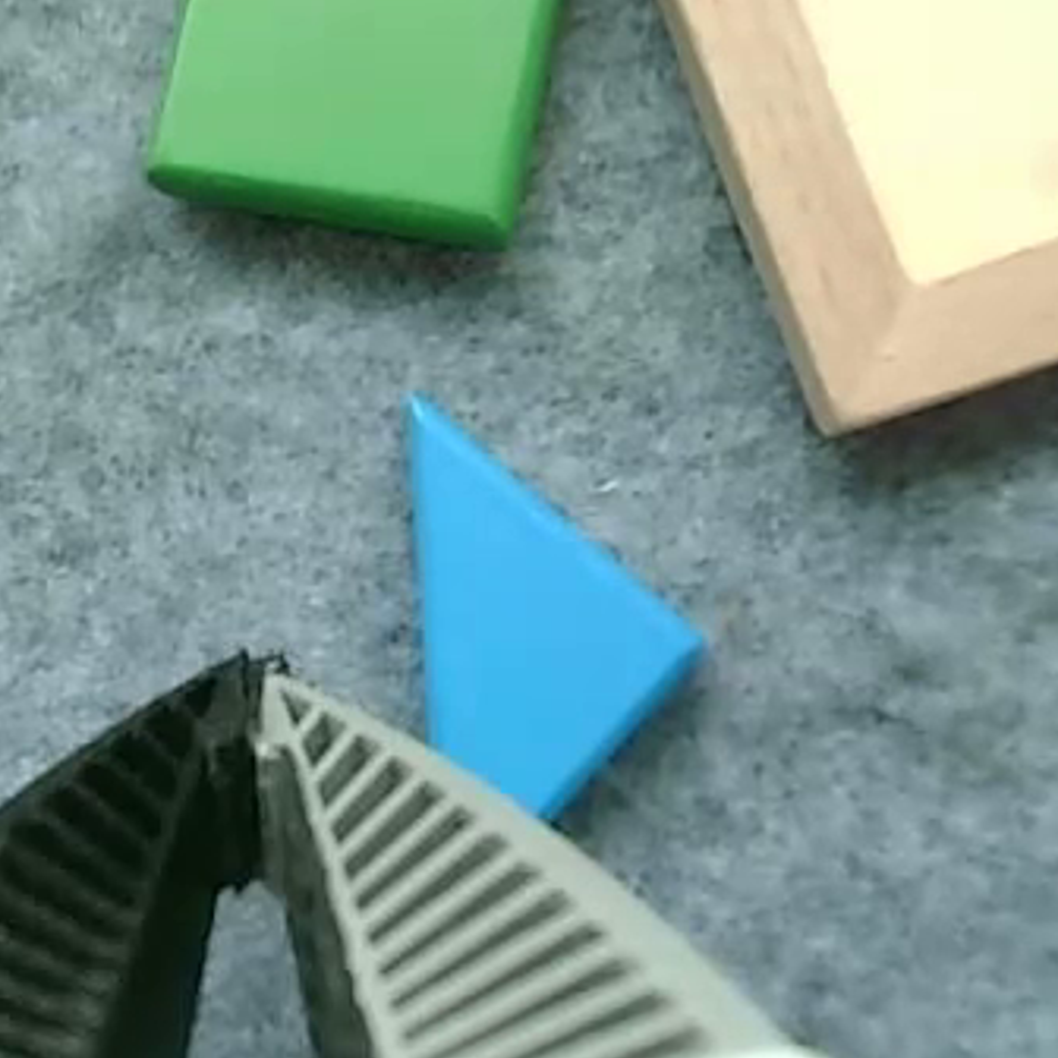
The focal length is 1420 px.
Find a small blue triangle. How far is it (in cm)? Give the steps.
Pixel: (552, 650)
Endpoints: (426, 681), (562, 521)
Apparent size = √((562 − 426)² + (681 − 521)²) = 210 px
Real size ≈ 1.9 cm
Distance = focal length × real size ÷ apparent size = 1420 × 1.9 ÷ 210 = 12.8 cm
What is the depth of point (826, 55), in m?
0.13
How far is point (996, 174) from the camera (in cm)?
12.8
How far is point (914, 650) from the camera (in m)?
0.13
